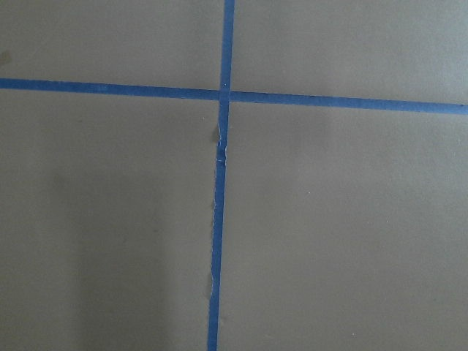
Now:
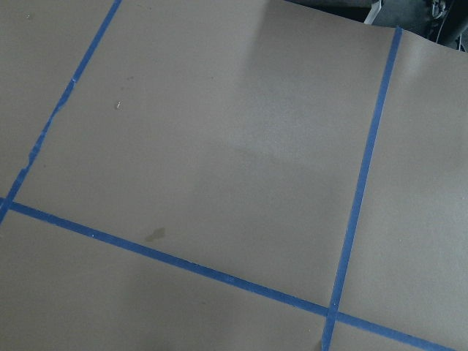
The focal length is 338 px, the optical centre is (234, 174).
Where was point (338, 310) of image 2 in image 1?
[231, 89]
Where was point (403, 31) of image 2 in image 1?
out of view
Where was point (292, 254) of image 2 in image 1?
[166, 42]
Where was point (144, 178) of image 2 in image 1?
out of view
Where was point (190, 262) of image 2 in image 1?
[51, 82]
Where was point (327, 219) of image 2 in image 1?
out of view
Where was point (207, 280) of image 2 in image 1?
[76, 96]
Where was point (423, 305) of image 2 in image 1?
[322, 61]
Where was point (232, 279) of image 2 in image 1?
[105, 87]
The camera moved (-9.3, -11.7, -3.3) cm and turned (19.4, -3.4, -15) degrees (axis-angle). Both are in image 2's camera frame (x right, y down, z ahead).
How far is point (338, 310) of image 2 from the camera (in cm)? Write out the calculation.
In image 1: (231, 89)
Lens distortion: small
With the camera's turn undone = (231, 89) rotated by (-19.4, 3.4, 15) degrees = (258, 209)
Disparity in y = 209 - 310 = -101 px
Pixels from centre = 209 - 174 = 35 px
Depth = (focal length · move down - pixels from centre · move ahead) / disparity = (338 · (-11.7) - 35 · (-3.3)) / (-101) = (-3954.6 - (-115.5)) / (-101) = -3839.1 / (-101) = 38.0 cm
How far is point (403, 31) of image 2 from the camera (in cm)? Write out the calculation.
In image 1: out of view, so can't triangulate
Depth ≈ 49.0 cm
